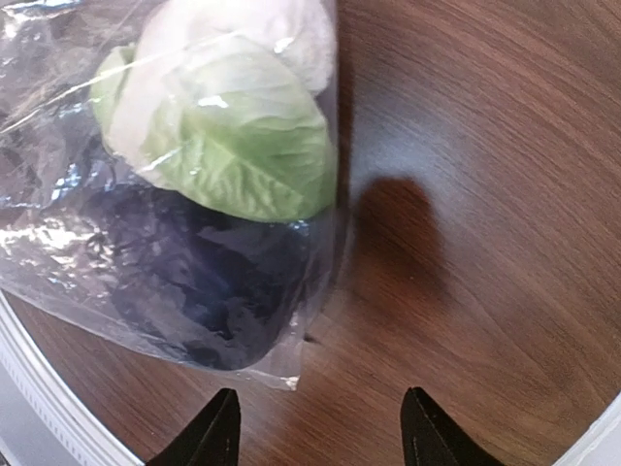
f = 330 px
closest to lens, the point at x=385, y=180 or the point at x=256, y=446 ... The point at x=385, y=180
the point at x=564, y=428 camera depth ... 0.143 metres
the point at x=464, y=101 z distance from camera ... 0.144 metres
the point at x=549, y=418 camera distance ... 0.145 metres
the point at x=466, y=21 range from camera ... 0.138 metres
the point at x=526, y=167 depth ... 0.140 metres
